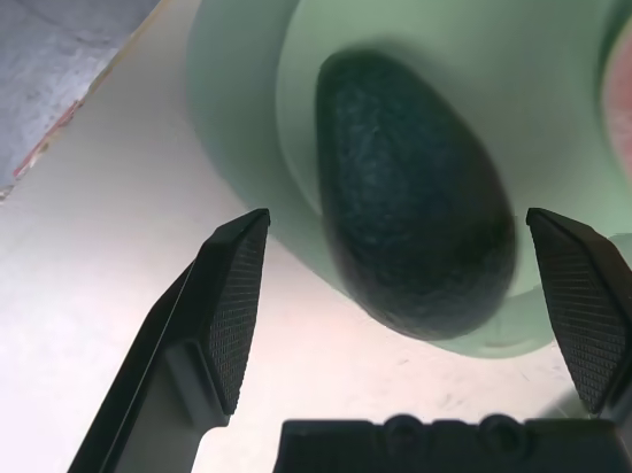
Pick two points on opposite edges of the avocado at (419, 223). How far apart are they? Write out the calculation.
True size ~ 10.1 cm
Endpoints: (376, 51), (448, 338)
Size in pixels = sqrt((448 - 376)**2 + (338 - 51)**2) = 296 px
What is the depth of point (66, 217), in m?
0.16
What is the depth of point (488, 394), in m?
0.20
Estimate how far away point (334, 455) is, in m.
0.06
